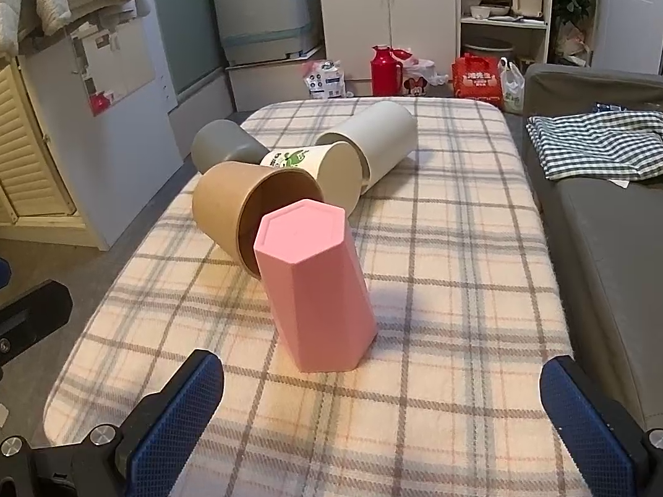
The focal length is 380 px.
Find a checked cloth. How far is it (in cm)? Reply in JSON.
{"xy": [636, 146], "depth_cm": 75.7}
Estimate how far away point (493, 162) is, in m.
0.416
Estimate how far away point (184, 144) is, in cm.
163.0
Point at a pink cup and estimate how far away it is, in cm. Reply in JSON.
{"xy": [306, 250], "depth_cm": 18.4}
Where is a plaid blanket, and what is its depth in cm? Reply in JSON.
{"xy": [426, 462], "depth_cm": 18.9}
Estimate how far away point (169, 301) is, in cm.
28.5
